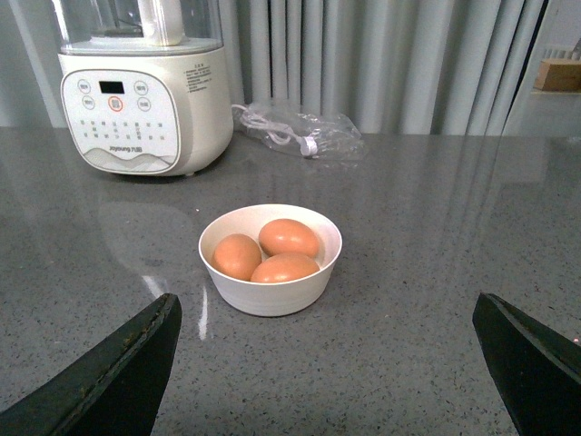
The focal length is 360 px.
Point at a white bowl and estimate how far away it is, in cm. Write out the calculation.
Pixel: (289, 297)
Opposite edges: (202, 260), (336, 260)
Size in the image = 336 - 202 = 134 px
Real size ≈ 10.9 cm
Depth = focal length * real size / size in the image = 360 * 10.9 / 134 = 29.3 cm
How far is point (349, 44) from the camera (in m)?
0.635
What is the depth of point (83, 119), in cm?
45.3
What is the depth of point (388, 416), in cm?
21.9
